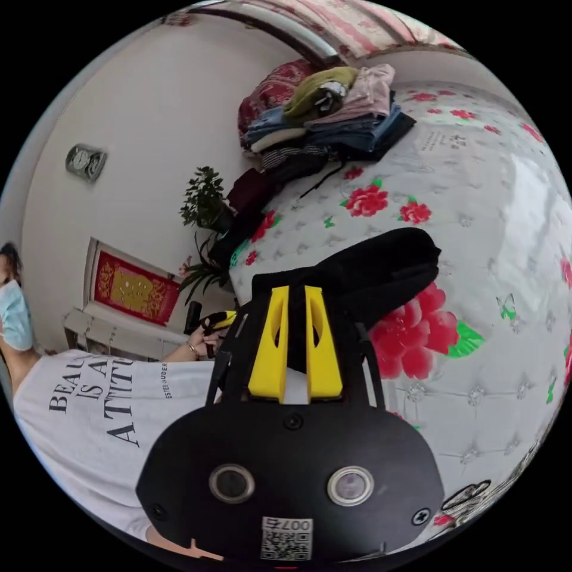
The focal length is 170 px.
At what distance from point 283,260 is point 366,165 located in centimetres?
47.3

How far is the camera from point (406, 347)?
9.26 inches

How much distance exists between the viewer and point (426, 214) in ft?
0.923

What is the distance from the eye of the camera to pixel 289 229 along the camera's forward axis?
2.046 feet

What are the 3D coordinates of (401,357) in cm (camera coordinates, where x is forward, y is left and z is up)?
(23.4, -19.6, -11.2)

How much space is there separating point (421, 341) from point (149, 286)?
2.189 m

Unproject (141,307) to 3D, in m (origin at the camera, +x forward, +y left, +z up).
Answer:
(1.544, 1.749, -0.179)

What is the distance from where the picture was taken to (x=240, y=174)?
1.248 metres

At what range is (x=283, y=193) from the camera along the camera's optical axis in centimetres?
79.3

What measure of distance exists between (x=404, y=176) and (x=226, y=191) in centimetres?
139.0

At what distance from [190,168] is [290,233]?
1.231 metres

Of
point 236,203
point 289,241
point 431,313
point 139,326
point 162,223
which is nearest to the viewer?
point 431,313

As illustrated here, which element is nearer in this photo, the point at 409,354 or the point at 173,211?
the point at 409,354

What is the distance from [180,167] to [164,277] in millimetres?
1136

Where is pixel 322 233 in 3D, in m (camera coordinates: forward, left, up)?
(0.491, -0.106, 0.180)

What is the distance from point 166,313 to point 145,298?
0.338 m

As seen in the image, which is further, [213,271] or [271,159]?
[213,271]

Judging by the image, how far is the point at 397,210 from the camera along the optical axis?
34.0 centimetres

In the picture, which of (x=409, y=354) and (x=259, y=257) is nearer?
(x=409, y=354)

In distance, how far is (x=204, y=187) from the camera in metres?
0.856

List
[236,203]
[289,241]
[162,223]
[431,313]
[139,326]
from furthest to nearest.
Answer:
[139,326]
[162,223]
[236,203]
[289,241]
[431,313]

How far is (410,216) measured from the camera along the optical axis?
1.018 ft

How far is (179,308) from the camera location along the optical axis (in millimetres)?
1797
